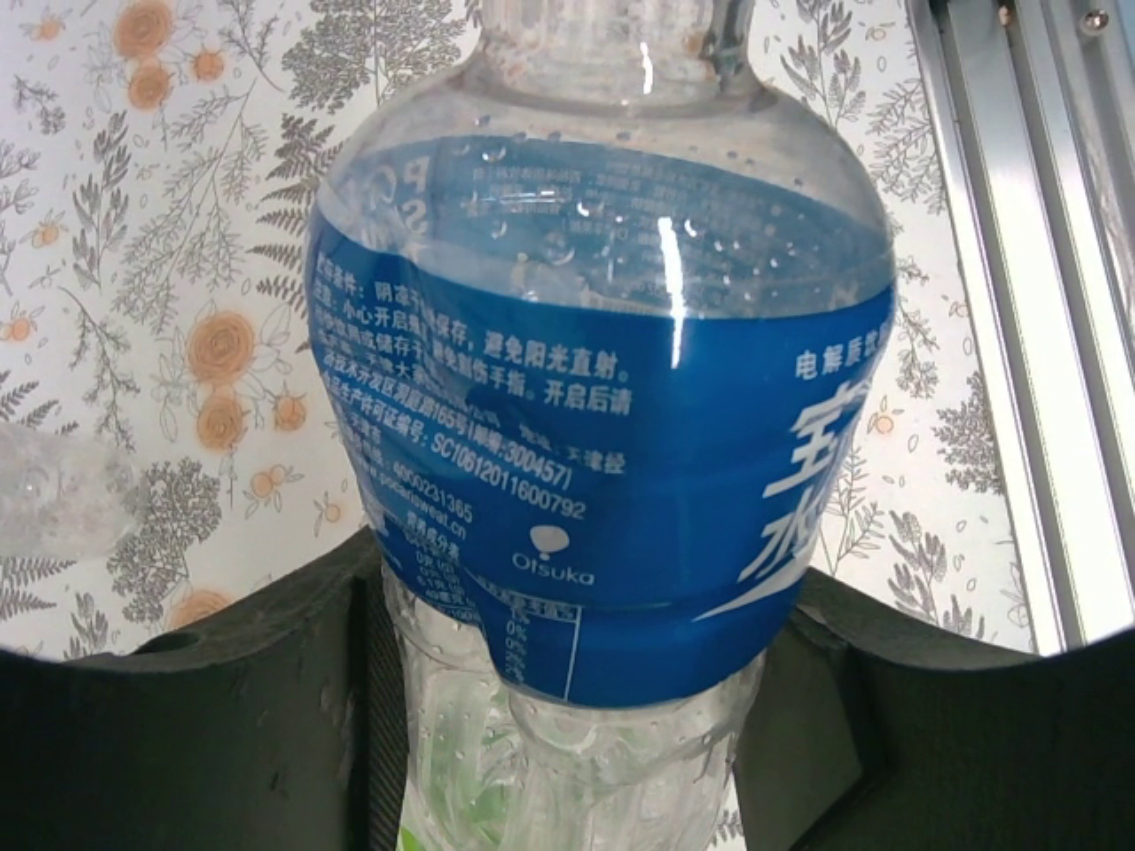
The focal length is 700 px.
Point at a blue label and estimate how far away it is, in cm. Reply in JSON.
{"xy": [596, 483], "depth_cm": 6.0}
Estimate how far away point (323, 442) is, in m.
0.35
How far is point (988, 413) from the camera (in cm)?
30.4
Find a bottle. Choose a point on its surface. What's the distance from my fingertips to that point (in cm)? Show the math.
Where the fingertips would meet: at (566, 514), depth ≈ 14.9 cm
Bottle: at (73, 491), depth ≈ 35.5 cm
Forward = object depth - fingertip depth = 35.5 - 14.9 = 20.6 cm
Right of the fingertips ≈ -25.3 cm
Down from the fingertips ≈ 1.5 cm
Total distance = √(forward² + right² + down²) = √(20.6² + (-25.3)² + 1.5²) = 32.7 cm
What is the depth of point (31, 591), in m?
0.36
